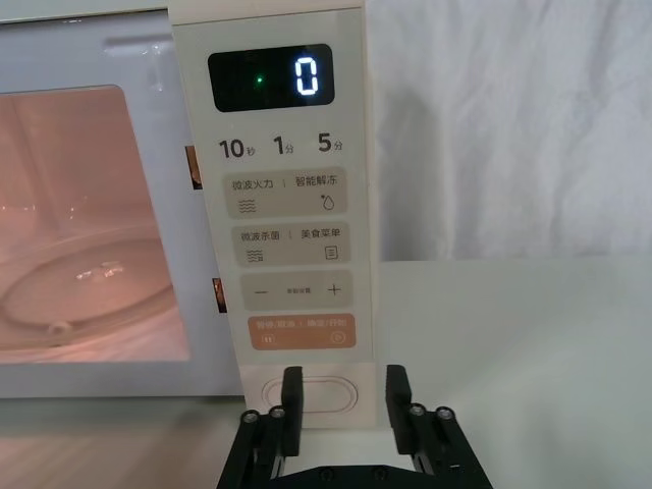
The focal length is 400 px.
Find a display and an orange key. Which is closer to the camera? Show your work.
Display: at (270, 77), depth: about 16.9 cm
Orange key: at (302, 330), depth: about 22.1 cm
Compare the depths: 16.9 < 22.1
Closer: display
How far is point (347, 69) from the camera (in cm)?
16.6
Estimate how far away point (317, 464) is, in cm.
24.8
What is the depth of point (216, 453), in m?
0.257
